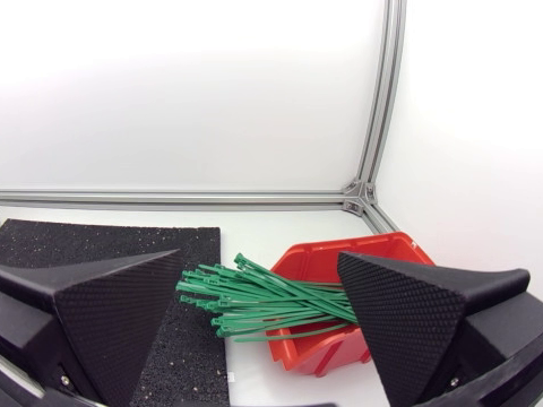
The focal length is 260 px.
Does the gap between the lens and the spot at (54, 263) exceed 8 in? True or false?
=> True
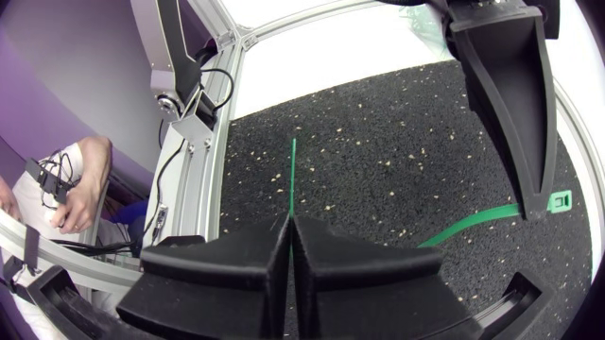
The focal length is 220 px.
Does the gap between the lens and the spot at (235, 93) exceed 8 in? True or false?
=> True
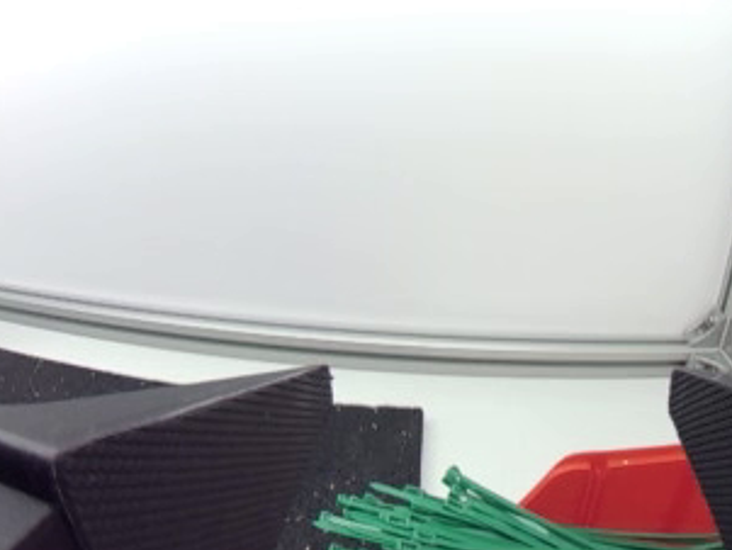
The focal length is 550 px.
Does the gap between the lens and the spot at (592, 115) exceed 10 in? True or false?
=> True
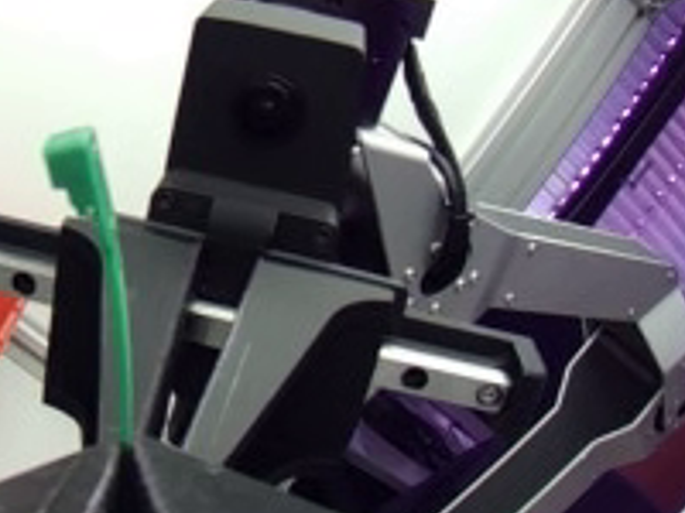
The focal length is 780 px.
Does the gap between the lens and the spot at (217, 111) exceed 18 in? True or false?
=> False
